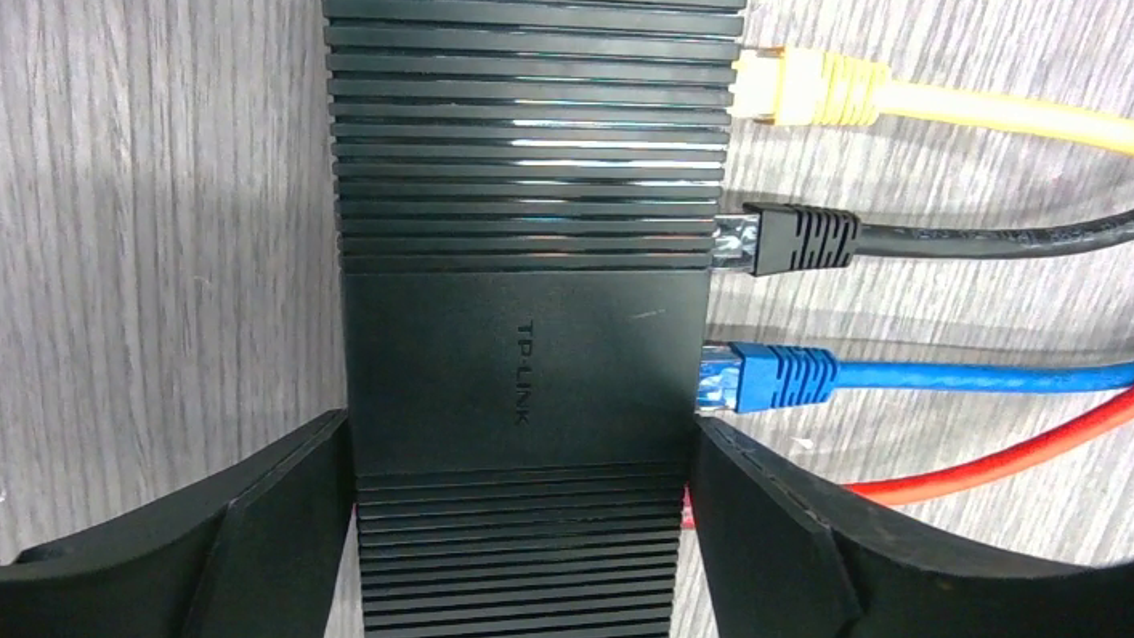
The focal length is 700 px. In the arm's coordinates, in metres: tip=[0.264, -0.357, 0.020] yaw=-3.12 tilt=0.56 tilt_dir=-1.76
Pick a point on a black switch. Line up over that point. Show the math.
Black switch: pixel (518, 356)
Where the gripper would land: (517, 424)
Error right in the picture ≈ -0.002 m
Error up in the picture ≈ 0.023 m
Picture right, in the arm's axes = (cos(yaw), sin(yaw)) = (cos(-3.12), sin(-3.12)) = (-1.000, -0.022)
Picture up, in the arm's axes = (-sin(yaw), cos(yaw)) = (0.022, -1.000)
Move = error right × picture right + error up × picture up = -0.002 × (-1.000, -0.022) + 0.023 × (0.022, -1.000) = (0.003, -0.023) m
Goal = tip + move = (0.264, -0.357) + (0.003, -0.023) = (0.267, -0.380) m
Distance to move = √(0.003² + (-0.023)²) = 0.023 m
Lined up before moving (within 0.02 m)? 0.023 ≥ 0.02, so no
